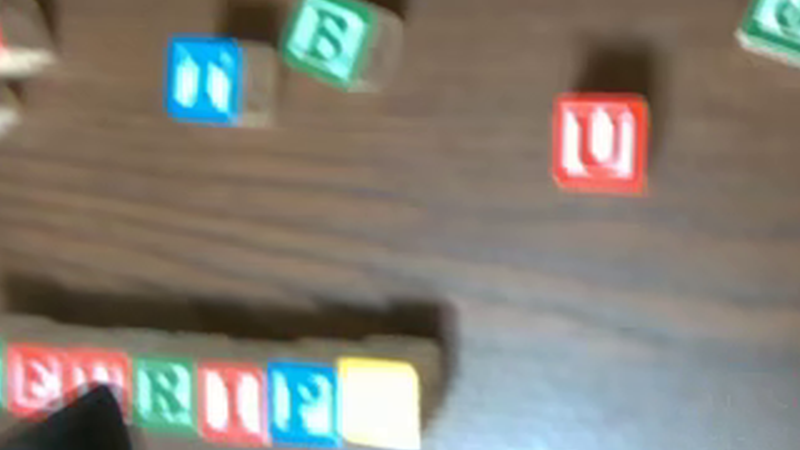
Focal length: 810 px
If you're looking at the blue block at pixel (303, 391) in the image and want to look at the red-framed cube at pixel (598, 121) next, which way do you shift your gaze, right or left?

right

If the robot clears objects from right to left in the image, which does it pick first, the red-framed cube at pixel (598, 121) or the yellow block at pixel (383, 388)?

the red-framed cube

